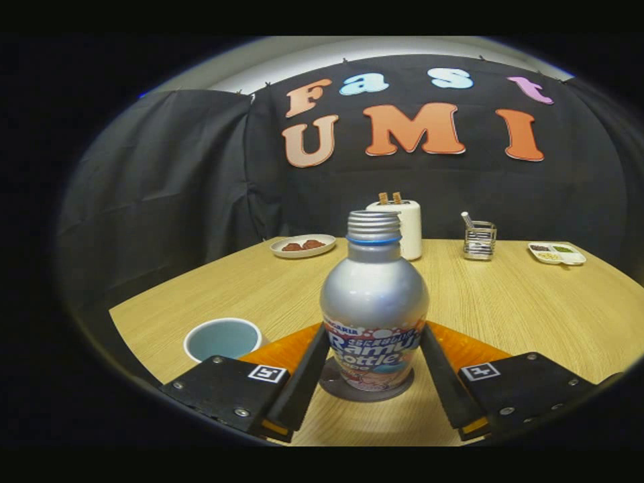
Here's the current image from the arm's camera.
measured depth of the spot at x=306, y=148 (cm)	92.7
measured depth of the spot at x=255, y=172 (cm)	109.1
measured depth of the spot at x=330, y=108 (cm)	81.2
